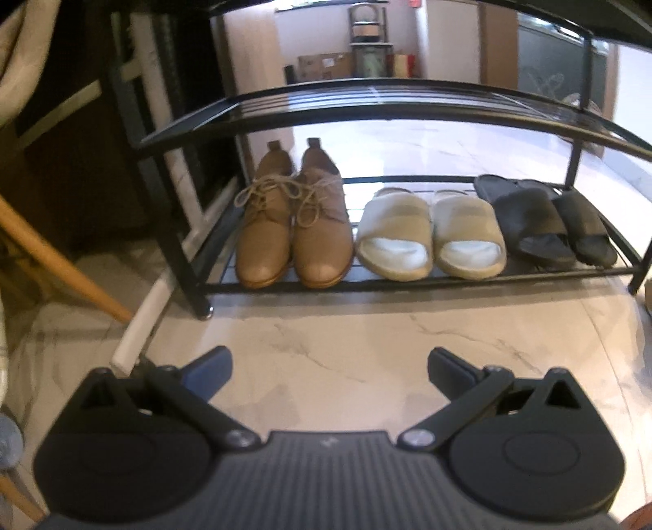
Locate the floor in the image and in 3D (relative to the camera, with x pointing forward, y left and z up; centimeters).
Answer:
[346,338], at (37.1, -2.4, -7.7)

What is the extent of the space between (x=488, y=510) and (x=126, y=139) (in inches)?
14.04

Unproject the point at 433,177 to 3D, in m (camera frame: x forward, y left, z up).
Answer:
(0.567, -0.215, 0.202)

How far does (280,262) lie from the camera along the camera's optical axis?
38.1cm

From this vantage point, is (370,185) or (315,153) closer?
(315,153)

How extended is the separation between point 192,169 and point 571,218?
67.0 centimetres

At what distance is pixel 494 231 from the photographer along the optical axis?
35.2 centimetres

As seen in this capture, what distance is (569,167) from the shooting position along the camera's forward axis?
492mm

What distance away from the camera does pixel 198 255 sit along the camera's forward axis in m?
0.460

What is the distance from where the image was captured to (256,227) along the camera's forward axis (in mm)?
390

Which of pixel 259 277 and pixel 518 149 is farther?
pixel 518 149

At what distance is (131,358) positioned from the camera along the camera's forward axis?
29.2 cm

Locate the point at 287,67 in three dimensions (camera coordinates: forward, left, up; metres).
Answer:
(2.278, 0.367, 1.926)

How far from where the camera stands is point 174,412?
2.81 inches

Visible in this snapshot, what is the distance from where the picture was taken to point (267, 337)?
38.4 cm

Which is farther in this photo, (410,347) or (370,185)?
(370,185)

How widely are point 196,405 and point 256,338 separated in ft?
1.057

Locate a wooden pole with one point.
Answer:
(61, 261)

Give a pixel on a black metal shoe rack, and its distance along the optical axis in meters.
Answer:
[366, 285], 0.362 meters

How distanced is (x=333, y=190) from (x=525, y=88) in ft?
8.496
